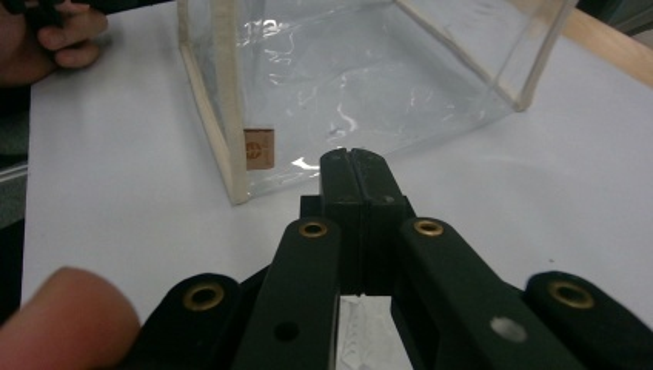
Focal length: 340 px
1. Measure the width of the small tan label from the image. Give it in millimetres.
15
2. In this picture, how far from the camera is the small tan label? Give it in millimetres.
200
